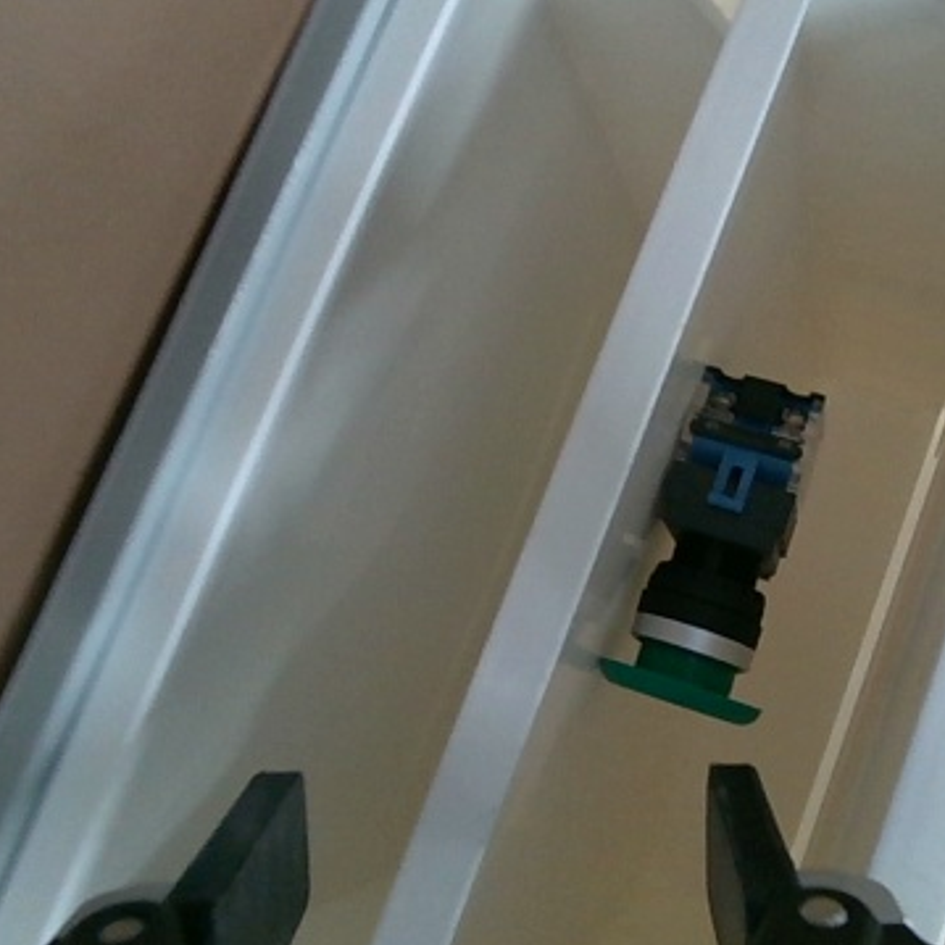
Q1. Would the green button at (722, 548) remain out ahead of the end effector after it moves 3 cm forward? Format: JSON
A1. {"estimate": true}

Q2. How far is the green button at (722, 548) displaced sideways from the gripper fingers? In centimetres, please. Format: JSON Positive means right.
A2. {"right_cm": 4.4}

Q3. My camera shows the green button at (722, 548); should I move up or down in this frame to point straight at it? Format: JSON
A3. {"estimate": "up"}

